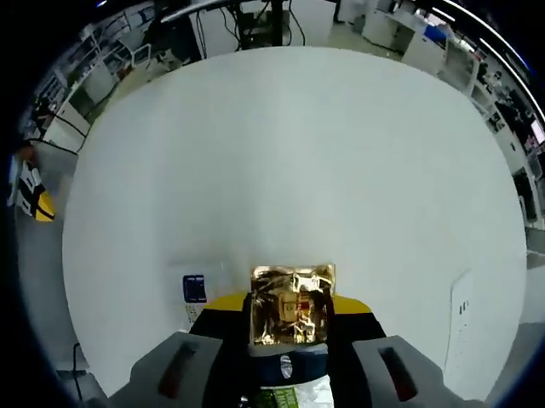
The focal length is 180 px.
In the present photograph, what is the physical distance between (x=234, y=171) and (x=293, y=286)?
0.352ft

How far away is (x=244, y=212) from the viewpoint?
142mm

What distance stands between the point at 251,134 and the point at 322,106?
0.090 metres

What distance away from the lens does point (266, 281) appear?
0.123 m

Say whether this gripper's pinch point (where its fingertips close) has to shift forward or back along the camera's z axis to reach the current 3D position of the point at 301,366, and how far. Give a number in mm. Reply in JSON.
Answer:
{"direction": "back", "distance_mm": 26}

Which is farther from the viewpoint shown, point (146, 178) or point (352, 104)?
point (352, 104)

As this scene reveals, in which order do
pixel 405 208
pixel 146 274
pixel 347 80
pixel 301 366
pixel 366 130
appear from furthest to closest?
pixel 347 80 → pixel 366 130 → pixel 405 208 → pixel 146 274 → pixel 301 366

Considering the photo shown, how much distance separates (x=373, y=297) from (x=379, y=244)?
4.6cm

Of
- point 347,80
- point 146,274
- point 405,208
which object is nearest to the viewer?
point 146,274

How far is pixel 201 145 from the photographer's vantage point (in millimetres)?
159

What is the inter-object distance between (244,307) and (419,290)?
0.525 feet

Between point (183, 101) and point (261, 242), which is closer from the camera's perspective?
point (261, 242)

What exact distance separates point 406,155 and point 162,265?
0.275m

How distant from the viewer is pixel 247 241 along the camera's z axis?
0.136 metres

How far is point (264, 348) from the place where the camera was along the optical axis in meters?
0.107

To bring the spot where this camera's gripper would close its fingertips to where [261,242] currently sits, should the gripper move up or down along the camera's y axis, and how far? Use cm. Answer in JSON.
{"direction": "up", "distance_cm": 3.3}

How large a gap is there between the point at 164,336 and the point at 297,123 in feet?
0.810

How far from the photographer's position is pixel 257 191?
0.147 meters

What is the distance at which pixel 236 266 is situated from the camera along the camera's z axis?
13.0cm

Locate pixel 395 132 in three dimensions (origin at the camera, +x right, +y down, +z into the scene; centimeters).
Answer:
(13.7, -10.0, 17.5)

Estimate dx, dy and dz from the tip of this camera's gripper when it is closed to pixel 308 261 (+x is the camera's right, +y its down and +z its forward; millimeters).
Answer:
(7, -19, 6)

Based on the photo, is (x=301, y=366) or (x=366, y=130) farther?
(x=366, y=130)

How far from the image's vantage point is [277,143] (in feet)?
0.529

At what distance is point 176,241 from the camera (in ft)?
0.437

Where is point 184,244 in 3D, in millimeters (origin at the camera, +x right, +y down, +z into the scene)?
(-84, 26, 133)

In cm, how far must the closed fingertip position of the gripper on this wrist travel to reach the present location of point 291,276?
1.2

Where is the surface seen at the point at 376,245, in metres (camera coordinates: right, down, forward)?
(0.078, 0.027, 0.138)
